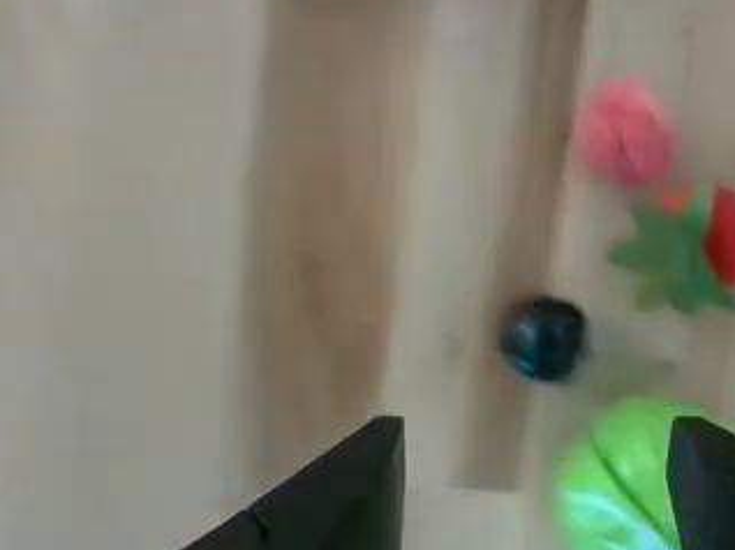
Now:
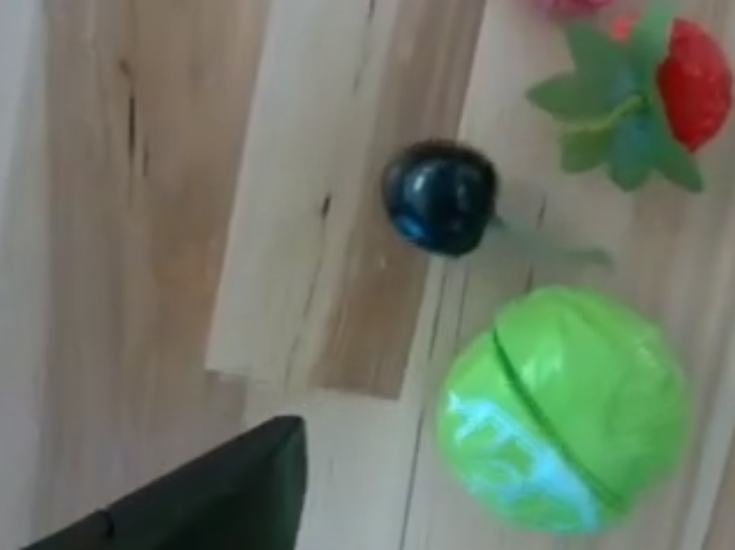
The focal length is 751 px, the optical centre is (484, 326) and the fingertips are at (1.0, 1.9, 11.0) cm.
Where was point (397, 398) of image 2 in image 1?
[517, 489]
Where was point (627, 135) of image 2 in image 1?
[682, 282]
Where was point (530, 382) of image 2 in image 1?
[627, 475]
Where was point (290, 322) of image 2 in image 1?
[433, 437]
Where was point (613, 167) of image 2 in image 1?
[674, 304]
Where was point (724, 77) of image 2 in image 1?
out of view
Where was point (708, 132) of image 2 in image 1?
out of view
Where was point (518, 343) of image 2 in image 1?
[613, 444]
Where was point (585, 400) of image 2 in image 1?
[663, 482]
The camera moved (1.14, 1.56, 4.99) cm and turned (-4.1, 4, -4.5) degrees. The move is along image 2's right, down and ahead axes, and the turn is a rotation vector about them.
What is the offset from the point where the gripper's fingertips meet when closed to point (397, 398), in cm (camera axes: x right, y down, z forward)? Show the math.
Same point in image 1: (517, 489)
Lens distortion: small
With the camera's turn undone = (517, 489) rotated by (4.1, -4, 4.5) degrees = (454, 434)
Parallax in x = 454 - 397 = 57 px
Pixels from centre = 454 - 484 = -30 px
Depth = (focal length * move right - pixels from centre * move ahead) / parallax = (751 * 1.14 - (-30) * 4.99) / 57 = (856.14 - (-149.7)) / 57 = 1005.84 / 57 = 17.6 cm
Right of the camera = (x - centre x) * depth / focal length = (397 - 484) * 17.6 / 751 = -2.0 cm
Down from the camera = (y - centre y) * depth / focal length = (398 - 326) * 17.6 / 751 = 1.7 cm
Offset = (right, down, depth) - fingertips = (-2.0, 1.7, 17.6) - (1.0, 1.9, 11.0) = (-3.0, -0.2, 6.6) cm
Between the fingers? no
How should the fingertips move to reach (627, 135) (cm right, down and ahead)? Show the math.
Same point in image 1: (682, 282)
Lens distortion: small
With the camera's turn undone = (682, 282) rotated by (4.1, -4, 4.5) degrees = (633, 242)
Parallax in y = 242 - 135 = 107 px
Pixels from centre = 242 - 326 = -84 px
Depth = (focal length * move down - pixels from centre * move ahead) / parallax = (751 * 1.56 - (-84) * 4.99) / 107 = (1171.56 - (-419.16)) / 107 = 1590.72 / 107 = 14.9 cm
Right of the camera = (x - centre x) * depth / focal length = (627 - 484) * 14.9 / 751 = 2.8 cm
Down from the camera = (y - centre y) * depth / focal length = (135 - 326) * 14.9 / 751 = -3.8 cm
Offset = (right, down, depth) - fingertips = (2.8, -3.8, 14.9) - (1.0, 1.9, 11.0) = (1.8, -5.7, 3.9) cm
Between the fingers? no
